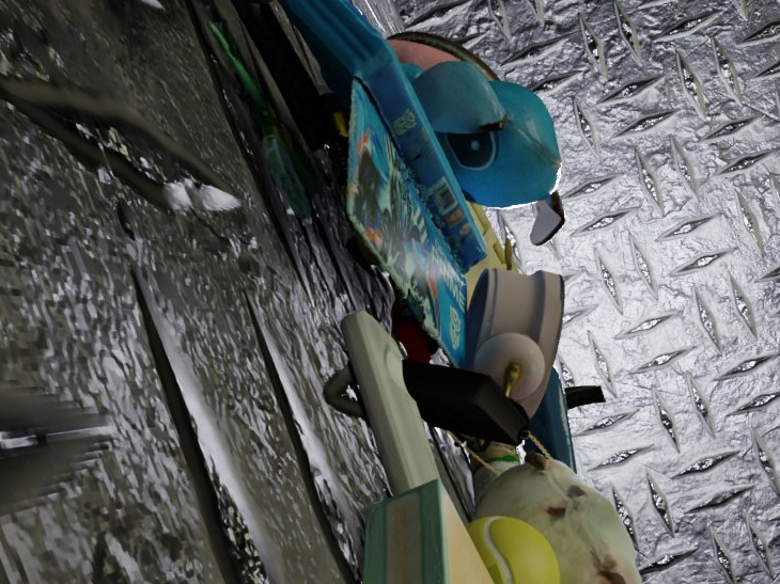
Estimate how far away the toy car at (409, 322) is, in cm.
71.5
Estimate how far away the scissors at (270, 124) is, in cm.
54.3
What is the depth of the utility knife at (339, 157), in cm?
72.6
